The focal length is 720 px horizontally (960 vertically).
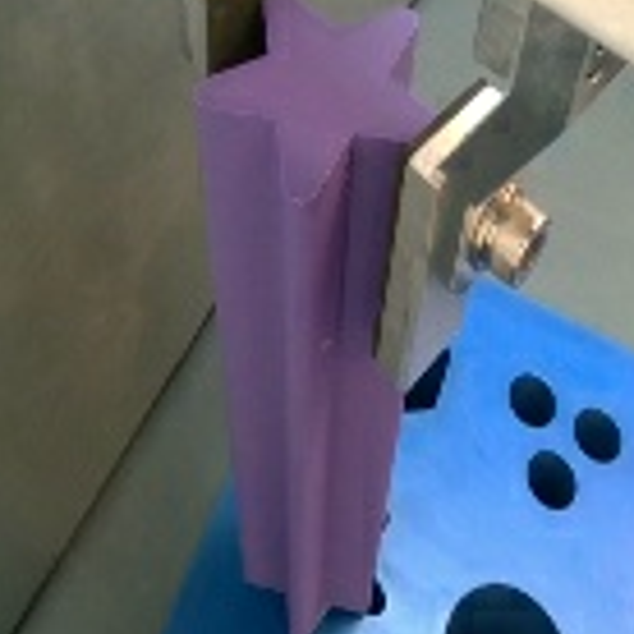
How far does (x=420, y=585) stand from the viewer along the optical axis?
0.246 m

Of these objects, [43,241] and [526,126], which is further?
[43,241]

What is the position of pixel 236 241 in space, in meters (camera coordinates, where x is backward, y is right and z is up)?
(-0.143, -0.016, 0.011)

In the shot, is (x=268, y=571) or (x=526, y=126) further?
(x=268, y=571)

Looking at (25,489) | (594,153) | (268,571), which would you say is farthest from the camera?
(594,153)

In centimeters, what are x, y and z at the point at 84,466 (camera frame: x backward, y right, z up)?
(-29.2, -9.7, -4.7)

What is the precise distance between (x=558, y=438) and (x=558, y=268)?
0.411ft

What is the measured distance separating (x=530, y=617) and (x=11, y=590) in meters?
0.194

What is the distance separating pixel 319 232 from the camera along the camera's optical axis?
0.130 meters

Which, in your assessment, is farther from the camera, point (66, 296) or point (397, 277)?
point (66, 296)

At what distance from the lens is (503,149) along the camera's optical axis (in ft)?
0.387

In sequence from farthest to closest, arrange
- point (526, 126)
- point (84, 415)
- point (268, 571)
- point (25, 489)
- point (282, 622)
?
1. point (84, 415)
2. point (25, 489)
3. point (282, 622)
4. point (268, 571)
5. point (526, 126)

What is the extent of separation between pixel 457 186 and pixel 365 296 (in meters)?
0.038

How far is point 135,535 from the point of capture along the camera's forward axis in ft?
0.971

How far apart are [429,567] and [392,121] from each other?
0.153 metres

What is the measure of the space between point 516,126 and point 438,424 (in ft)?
0.553

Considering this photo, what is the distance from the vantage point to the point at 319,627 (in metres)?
0.236

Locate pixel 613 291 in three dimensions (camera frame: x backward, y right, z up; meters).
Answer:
(-0.383, 0.153, 0.009)

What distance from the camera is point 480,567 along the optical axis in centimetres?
25.1

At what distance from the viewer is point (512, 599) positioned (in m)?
0.253

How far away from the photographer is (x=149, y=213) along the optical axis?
32.2 cm

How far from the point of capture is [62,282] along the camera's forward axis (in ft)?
0.951
